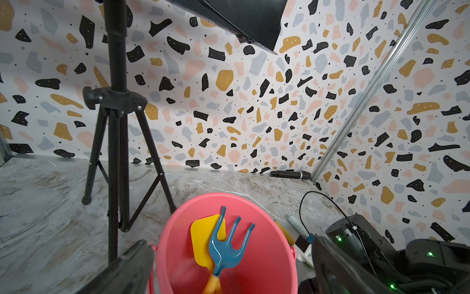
Best lateral move for the gripper to line up with the pink bucket at (265, 273): right.
The way the yellow shovel at (203, 227) must go, vertically in the frame, to land at the pink bucket at (265, 273) is down.
From the camera's view, the hand is located, with respect to the yellow shovel at (203, 227), on the right.
